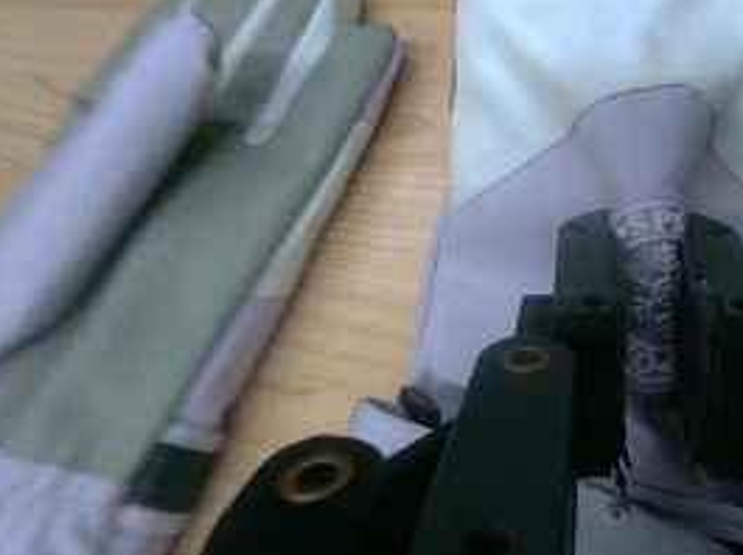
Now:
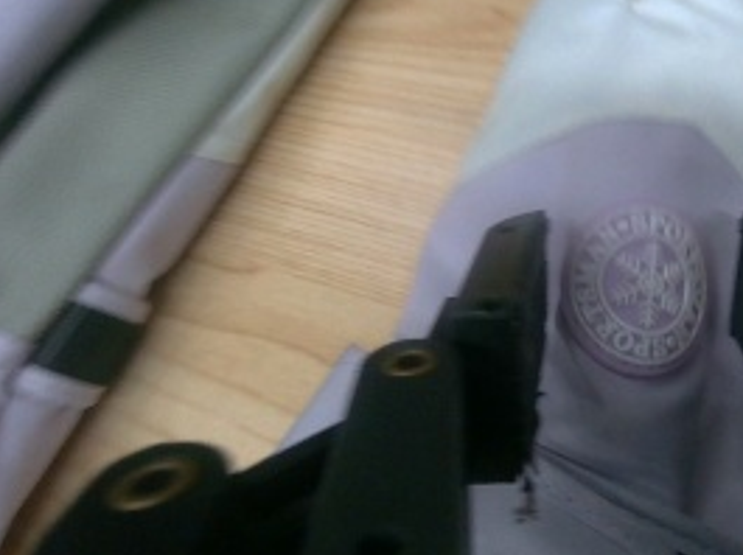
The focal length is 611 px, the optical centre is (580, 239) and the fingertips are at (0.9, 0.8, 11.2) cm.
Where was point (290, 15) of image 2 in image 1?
[328, 156]
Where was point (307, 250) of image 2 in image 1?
[354, 370]
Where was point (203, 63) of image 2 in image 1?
[254, 209]
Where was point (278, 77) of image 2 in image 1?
[319, 211]
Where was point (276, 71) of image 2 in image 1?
[316, 206]
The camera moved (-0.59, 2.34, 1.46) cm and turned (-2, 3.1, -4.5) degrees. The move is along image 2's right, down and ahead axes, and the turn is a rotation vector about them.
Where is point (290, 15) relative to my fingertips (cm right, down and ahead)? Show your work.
Match in image 1: (328, 156)
Lens distortion: small
Corrected for the turn = (328, 156) rotated by (2, -3.1, 4.5) degrees = (295, 110)
Shift in y = 110 - 15 = 95 px
Pixels from centre = 110 - 239 = -129 px
Depth = (focal length × move down - pixels from centre × move ahead) / shift = (611 × 2.34 - (-129) × 1.46) / 95 = (1429.74 - (-188.34)) / 95 = 1618.08 / 95 = 17.0 cm
Right of the camera = (x - centre x) × depth / focal length = (290 - 580) × 17.0 / 611 = -8.1 cm
Down from the camera = (y - centre y) × depth / focal length = (15 - 239) × 17.0 / 611 = -6.2 cm
From the fingertips = (right, down, depth) - fingertips = (-8.1, -6.2, 17.0) - (0.9, 0.8, 11.2) = (-9.0, -7.0, 5.8) cm
Between the fingers? no
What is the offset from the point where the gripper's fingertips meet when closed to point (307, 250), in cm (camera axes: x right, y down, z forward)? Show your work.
Match in image 1: (354, 370)
Lens distortion: small
Corrected for the turn = (354, 370) rotated by (2, -3.1, 4.5) degrees = (308, 331)
Shift in y = 331 - 250 = 81 px
Pixels from centre = 331 - 239 = 92 px
Depth = (focal length × move down - pixels from centre × move ahead) / shift = (611 × 2.34 - 92 × 1.46) / 81 = (1429.74 - 134.32) / 81 = 1295.42 / 81 = 16.0 cm
Right of the camera = (x - centre x) × depth / focal length = (307 - 580) × 16.0 / 611 = -7.1 cm
Down from the camera = (y - centre y) × depth / focal length = (250 - 239) × 16.0 / 611 = 0.3 cm
From the fingertips = (right, down, depth) - fingertips = (-7.1, 0.3, 16.0) - (0.9, 0.8, 11.2) = (-8.0, -0.5, 4.8) cm
Between the fingers? no
